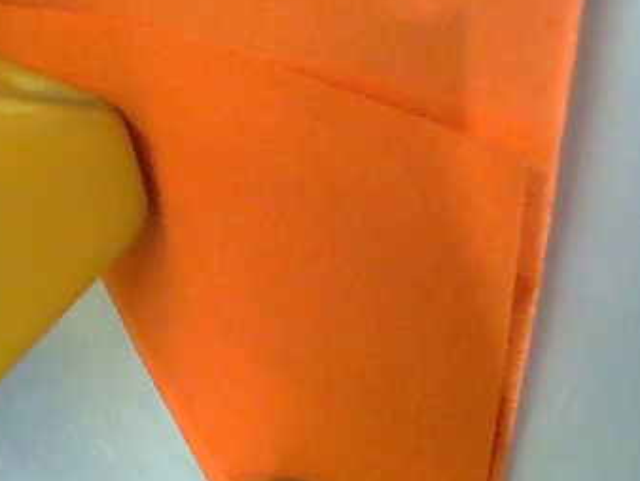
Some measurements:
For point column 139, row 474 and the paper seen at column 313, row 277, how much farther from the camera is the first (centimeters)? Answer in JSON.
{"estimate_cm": 4.3}
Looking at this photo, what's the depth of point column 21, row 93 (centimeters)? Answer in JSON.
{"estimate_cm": 8.4}
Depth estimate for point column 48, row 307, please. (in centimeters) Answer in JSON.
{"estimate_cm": 7.9}
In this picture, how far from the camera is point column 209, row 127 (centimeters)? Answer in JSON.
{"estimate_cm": 7.8}
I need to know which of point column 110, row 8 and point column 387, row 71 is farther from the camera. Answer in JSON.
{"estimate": "point column 110, row 8"}
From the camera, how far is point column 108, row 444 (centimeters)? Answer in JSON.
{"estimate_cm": 12.2}
